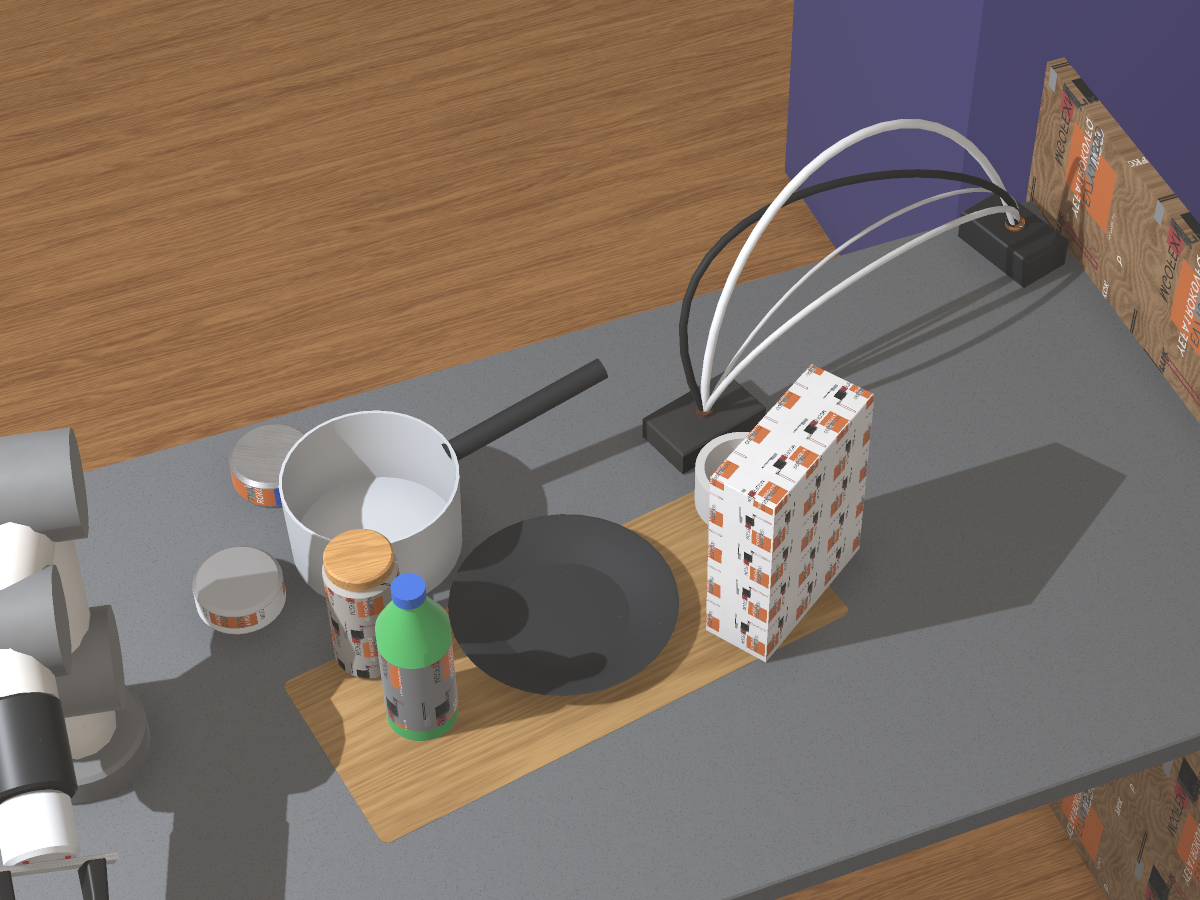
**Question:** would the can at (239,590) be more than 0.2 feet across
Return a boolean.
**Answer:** True

